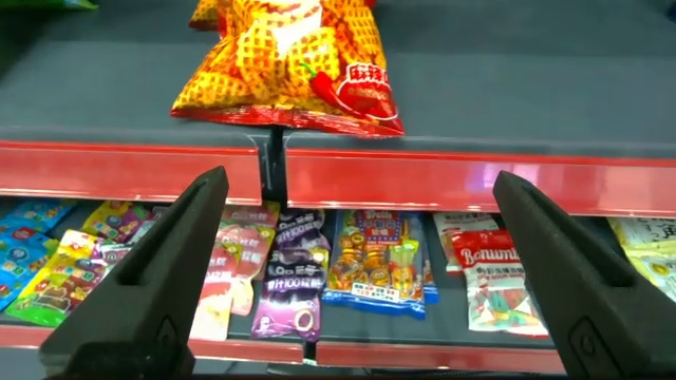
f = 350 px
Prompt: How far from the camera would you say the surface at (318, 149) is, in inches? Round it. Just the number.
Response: 9

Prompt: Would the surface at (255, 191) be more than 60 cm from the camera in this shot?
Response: No

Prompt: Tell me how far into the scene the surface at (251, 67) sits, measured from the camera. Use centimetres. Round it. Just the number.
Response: 20

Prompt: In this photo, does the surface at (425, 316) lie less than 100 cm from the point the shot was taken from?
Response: Yes

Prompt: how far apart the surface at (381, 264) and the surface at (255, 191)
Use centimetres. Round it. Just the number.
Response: 34

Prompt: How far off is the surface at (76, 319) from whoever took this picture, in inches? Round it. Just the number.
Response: 3

